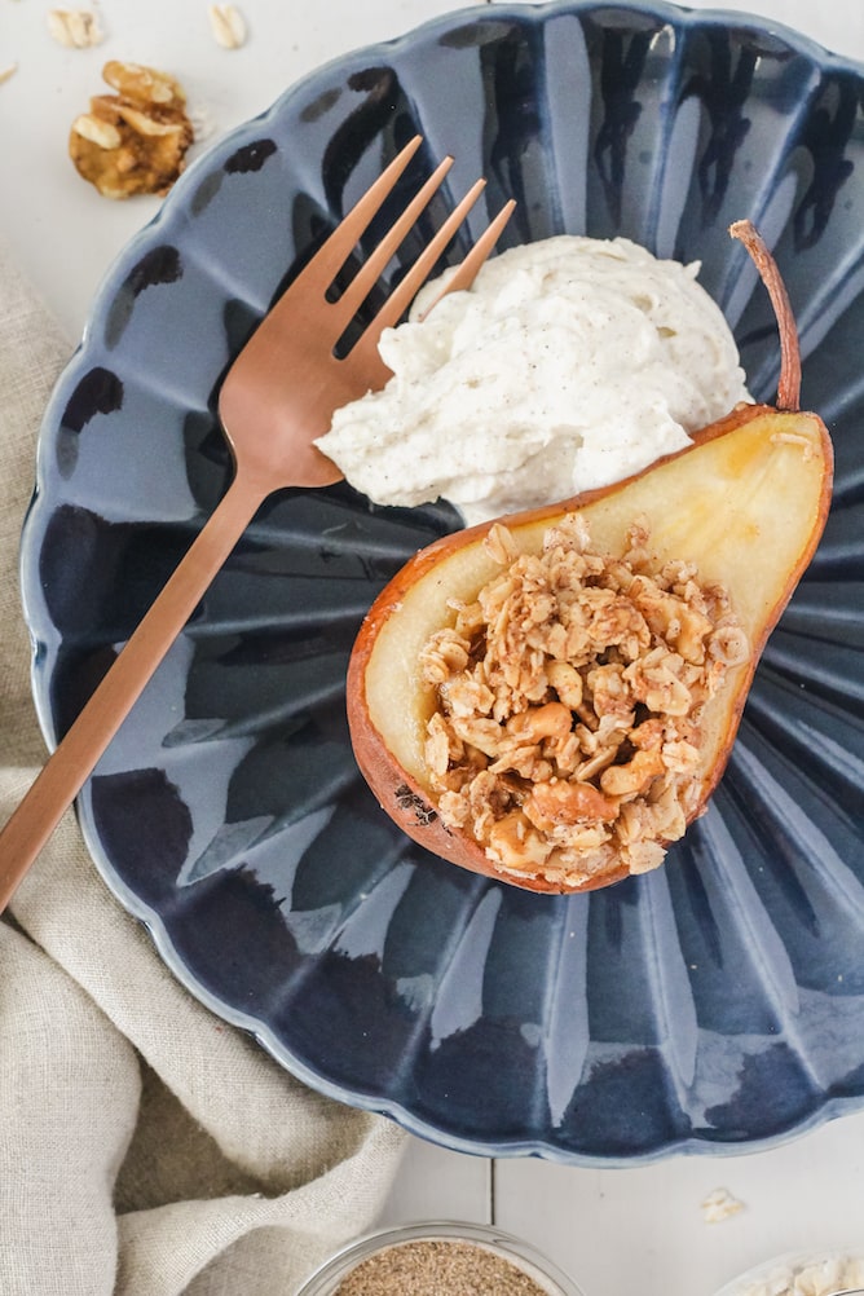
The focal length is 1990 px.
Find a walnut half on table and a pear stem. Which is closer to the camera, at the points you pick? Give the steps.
Walnut half on table: at (132, 132), depth ≈ 38.9 cm
Pear stem: at (780, 312), depth ≈ 35.3 cm
Comparison: 35.3 < 38.9
Closer: pear stem
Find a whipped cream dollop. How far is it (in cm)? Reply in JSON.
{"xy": [540, 379], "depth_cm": 35.2}
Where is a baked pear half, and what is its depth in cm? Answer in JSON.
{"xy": [591, 651], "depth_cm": 33.3}
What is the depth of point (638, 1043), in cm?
38.4
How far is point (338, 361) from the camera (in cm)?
37.3
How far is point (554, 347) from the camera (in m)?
0.35
